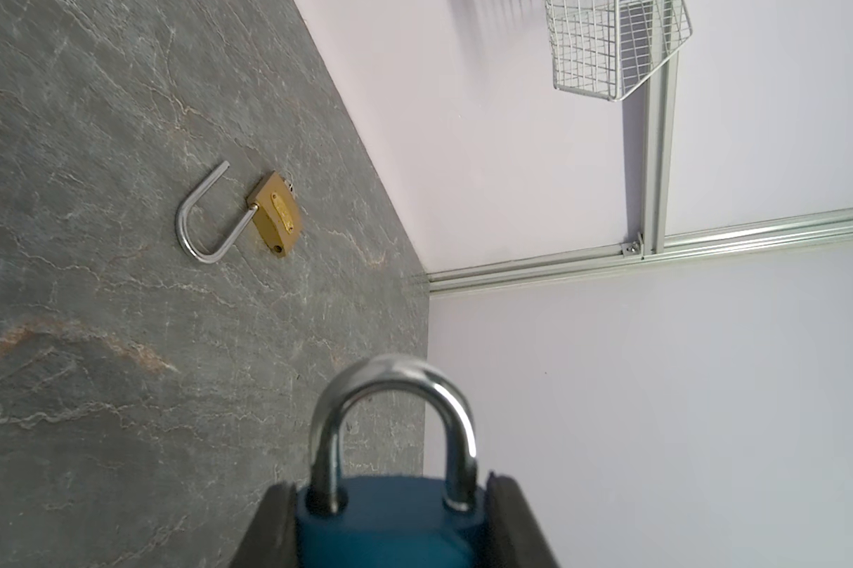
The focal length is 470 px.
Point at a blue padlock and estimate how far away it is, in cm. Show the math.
Pixel: (388, 534)
Opposite edges: (296, 512), (484, 512)
Span in pixels = 484 - 296 = 188 px
Physical span ≈ 3.4 cm
Distance from the camera = focal length × physical span / span in pixels = 470 × 3.4 / 188 = 8.5 cm
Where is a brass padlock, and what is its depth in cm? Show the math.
Pixel: (271, 198)
Opposite edges: (263, 180), (290, 250)
Span in pixels = √((290 - 263)² + (250 - 180)²) = 75 px
Physical span ≈ 6.0 cm
Distance from the camera = focal length × physical span / span in pixels = 470 × 6.0 / 75 = 37.6 cm
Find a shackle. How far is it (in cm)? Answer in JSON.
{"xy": [402, 373], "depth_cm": 9.4}
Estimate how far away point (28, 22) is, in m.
0.239
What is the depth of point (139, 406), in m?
0.267
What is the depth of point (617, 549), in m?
0.620
